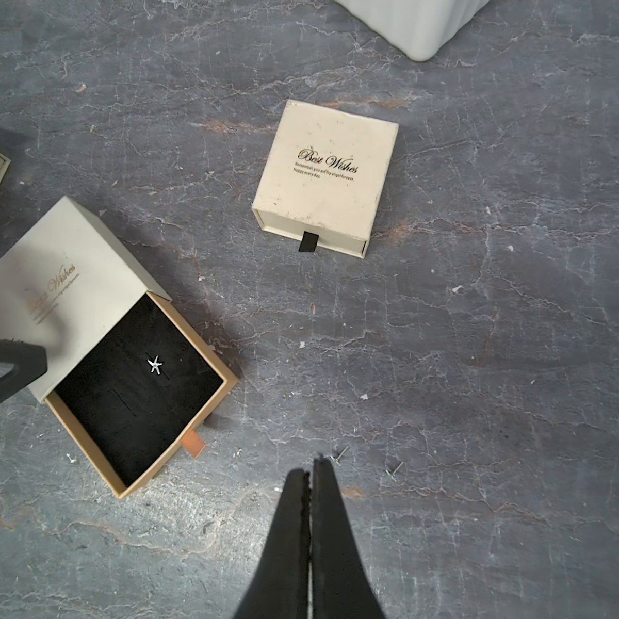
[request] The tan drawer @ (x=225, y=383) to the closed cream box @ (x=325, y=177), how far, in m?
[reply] About 0.146 meters.
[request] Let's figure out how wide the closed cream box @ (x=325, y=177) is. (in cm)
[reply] That'd be about 8.2 centimeters.
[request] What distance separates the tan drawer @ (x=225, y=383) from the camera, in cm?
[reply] 23.3 centimeters or so.
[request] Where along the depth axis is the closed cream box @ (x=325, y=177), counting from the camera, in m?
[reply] 0.235 meters, roughly.
